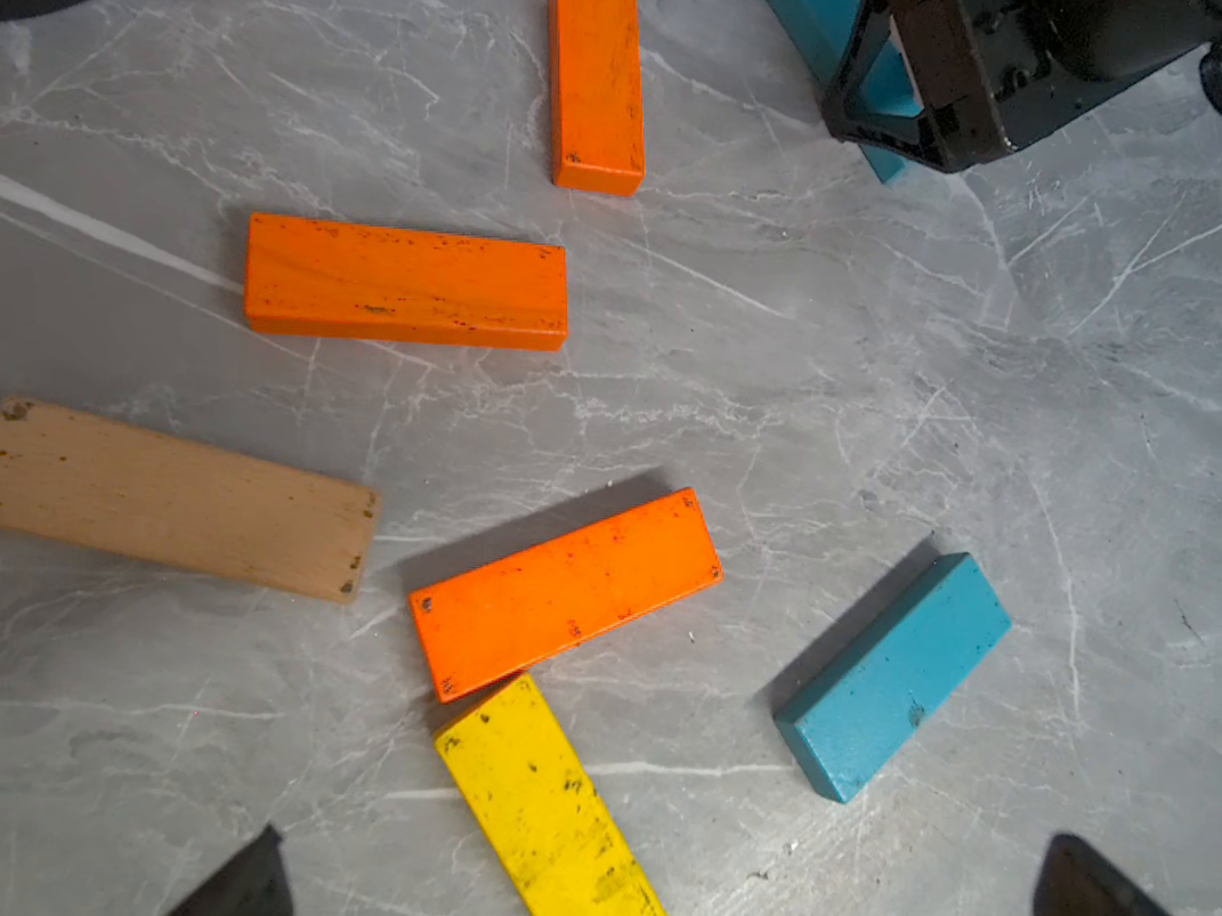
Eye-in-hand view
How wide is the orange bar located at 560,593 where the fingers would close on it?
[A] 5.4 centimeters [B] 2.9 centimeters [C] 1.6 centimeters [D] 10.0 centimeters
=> B
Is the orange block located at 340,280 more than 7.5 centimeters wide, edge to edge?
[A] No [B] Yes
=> A
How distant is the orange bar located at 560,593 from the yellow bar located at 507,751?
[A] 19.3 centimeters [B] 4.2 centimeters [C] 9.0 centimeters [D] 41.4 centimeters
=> B
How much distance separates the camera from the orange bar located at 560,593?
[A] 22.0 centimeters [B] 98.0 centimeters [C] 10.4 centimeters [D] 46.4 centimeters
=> A
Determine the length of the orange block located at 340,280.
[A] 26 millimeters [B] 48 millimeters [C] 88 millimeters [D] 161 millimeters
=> C
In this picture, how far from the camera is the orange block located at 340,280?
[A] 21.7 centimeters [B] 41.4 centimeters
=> A
